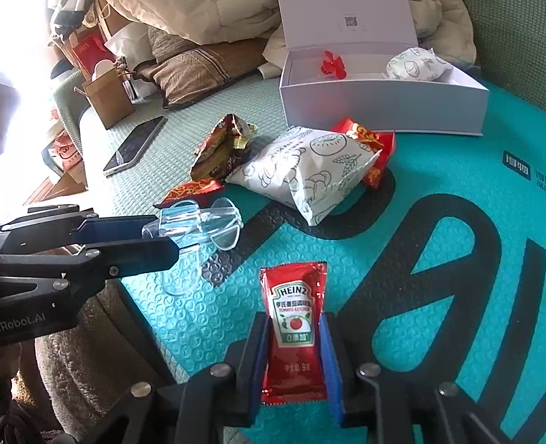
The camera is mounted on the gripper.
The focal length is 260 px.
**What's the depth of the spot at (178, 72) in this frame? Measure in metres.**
about 0.43 m

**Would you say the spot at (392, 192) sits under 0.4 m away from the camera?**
yes

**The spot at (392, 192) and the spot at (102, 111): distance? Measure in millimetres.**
about 604 mm

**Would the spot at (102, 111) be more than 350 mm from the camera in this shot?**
yes

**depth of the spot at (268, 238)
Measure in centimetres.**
about 19 cm

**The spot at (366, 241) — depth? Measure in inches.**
about 7 in

